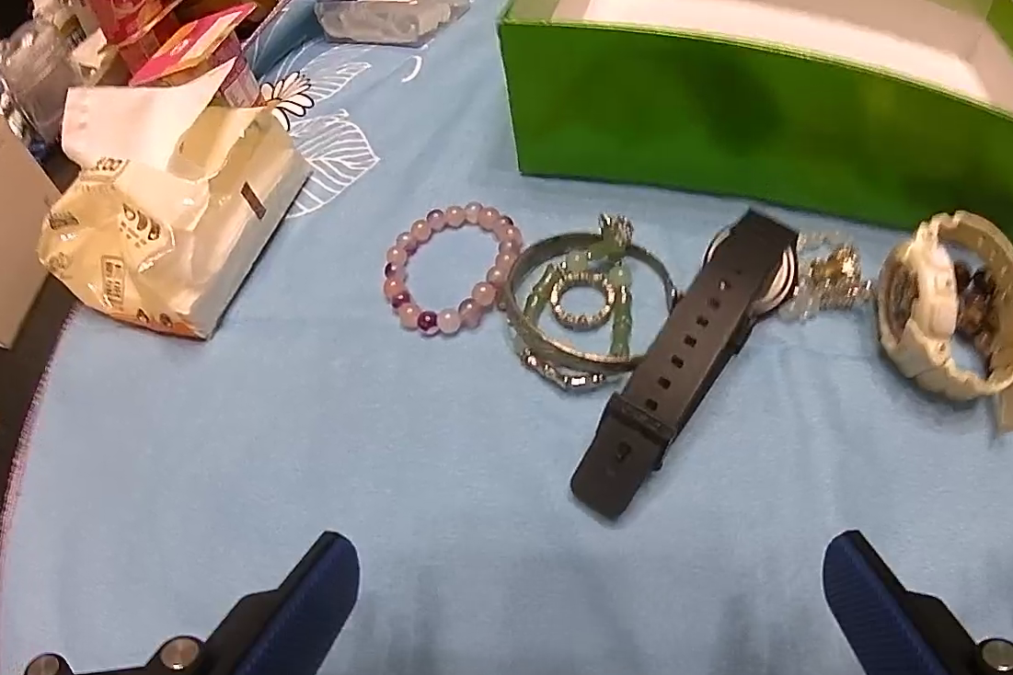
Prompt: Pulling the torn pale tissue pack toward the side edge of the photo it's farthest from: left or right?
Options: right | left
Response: right

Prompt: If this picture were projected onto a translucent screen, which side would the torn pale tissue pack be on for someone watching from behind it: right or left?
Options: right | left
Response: right

